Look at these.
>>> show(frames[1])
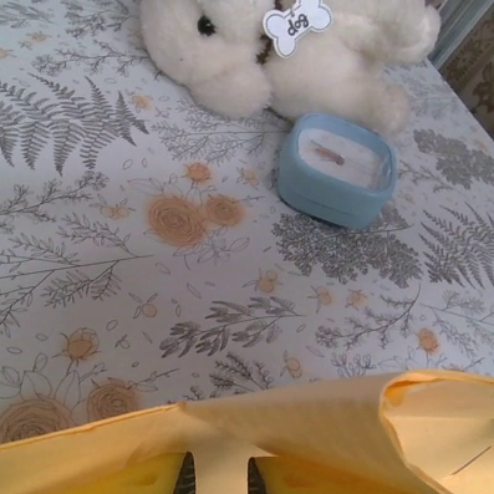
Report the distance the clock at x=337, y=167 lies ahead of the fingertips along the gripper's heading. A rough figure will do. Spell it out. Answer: thirty-three centimetres
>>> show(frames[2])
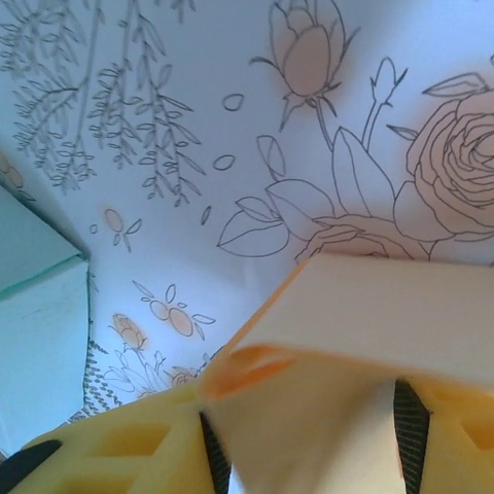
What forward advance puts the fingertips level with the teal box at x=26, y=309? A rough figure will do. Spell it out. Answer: five centimetres
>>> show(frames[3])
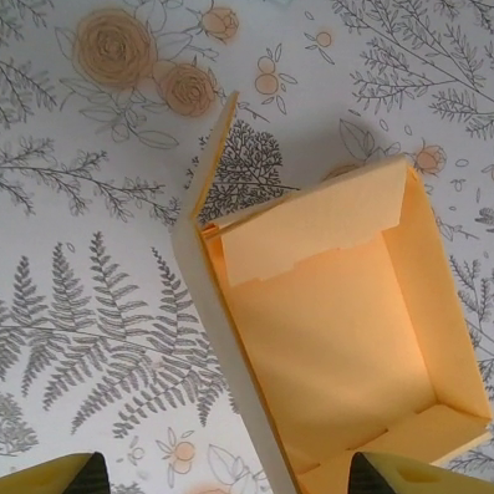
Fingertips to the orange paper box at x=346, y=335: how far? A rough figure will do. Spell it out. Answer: nineteen centimetres
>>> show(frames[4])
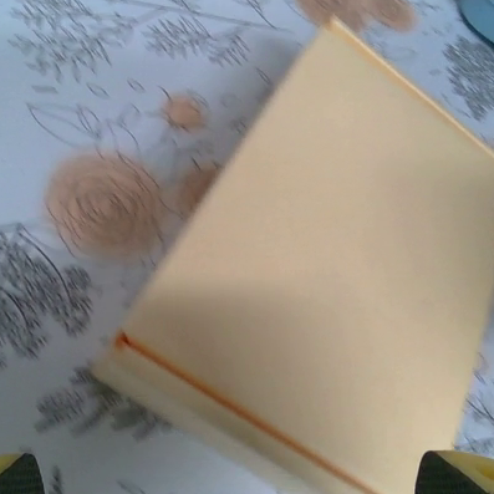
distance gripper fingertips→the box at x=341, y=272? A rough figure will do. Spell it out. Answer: eight centimetres
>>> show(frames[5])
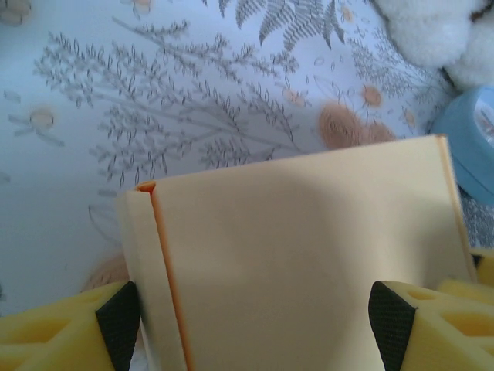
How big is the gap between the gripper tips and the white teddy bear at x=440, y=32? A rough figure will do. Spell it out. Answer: twenty-eight centimetres
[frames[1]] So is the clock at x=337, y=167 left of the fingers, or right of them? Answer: right
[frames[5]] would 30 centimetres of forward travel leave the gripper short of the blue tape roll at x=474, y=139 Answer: no
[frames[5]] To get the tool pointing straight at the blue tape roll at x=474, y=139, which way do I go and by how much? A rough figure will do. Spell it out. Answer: right: seventeen centimetres and up: zero centimetres
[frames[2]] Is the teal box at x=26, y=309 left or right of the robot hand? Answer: left
